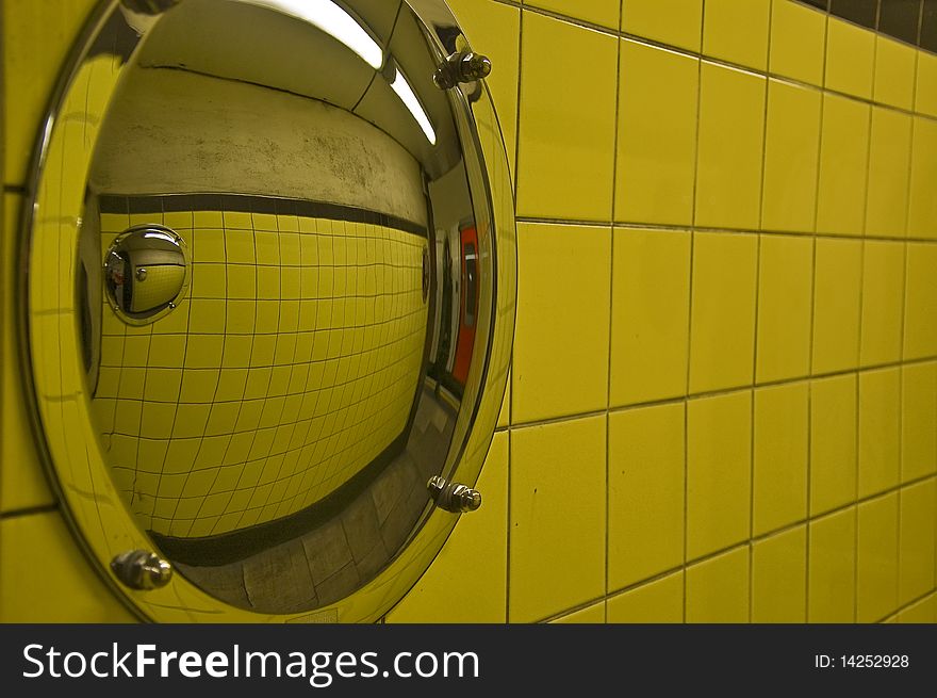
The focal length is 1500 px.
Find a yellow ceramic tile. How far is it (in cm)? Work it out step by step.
Pixel: (566, 122)
Opposite edges: (564, 23), (566, 217)
Apparent size = sqrt((566 - 564)^2 + (217 - 23)^2) = 194 px
Physical size: about 14.2 cm
Distance from the camera = focal length * physical size / apparent size = 1500 * 14.2 / 194 = 109.8 cm
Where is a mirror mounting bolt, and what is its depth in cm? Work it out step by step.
Pixel: (142, 569)
Opposite edges: (111, 564), (171, 575)
Apparent size = sqrt((171 - 111)^2 + (575 - 564)^2) = 61 px
Physical size: about 3.3 cm
Distance from the camera = focal length * physical size / apparent size = 1500 * 3.3 / 61 = 81.1 cm
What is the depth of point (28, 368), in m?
0.78
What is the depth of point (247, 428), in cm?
84.3
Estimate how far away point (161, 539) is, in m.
0.82
